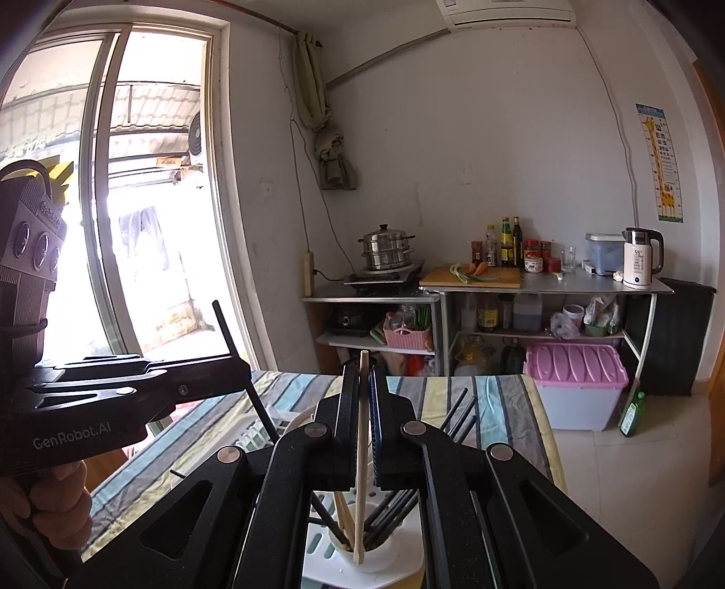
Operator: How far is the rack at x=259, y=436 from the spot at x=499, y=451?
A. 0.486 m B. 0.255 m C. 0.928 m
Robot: A.
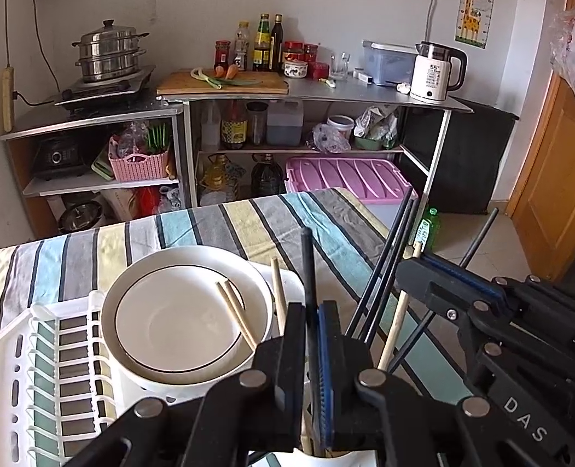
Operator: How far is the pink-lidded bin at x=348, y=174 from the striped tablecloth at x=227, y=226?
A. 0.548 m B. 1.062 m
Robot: B.
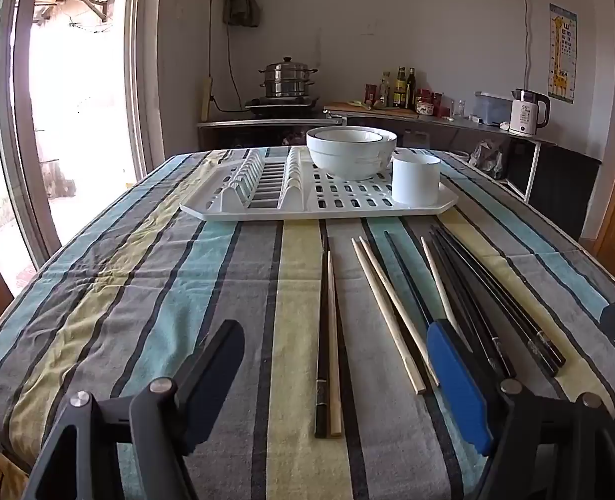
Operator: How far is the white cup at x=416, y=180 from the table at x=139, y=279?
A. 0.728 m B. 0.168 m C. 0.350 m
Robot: C.
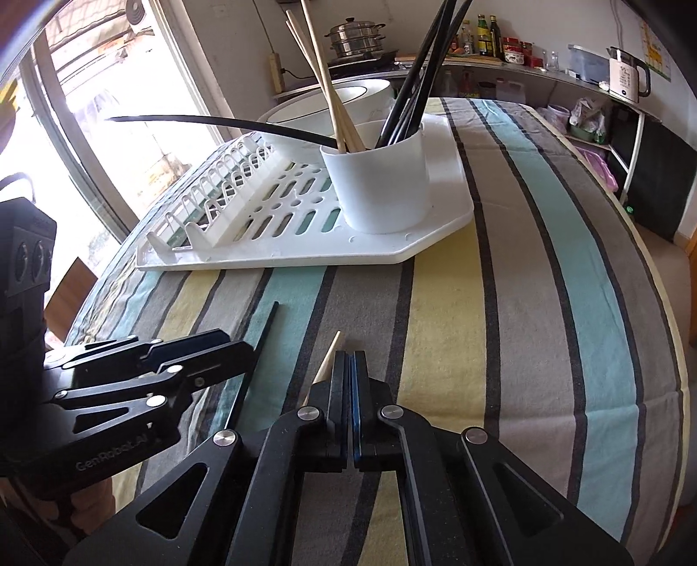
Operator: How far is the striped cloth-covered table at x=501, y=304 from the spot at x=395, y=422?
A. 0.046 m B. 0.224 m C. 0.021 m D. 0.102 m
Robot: D.
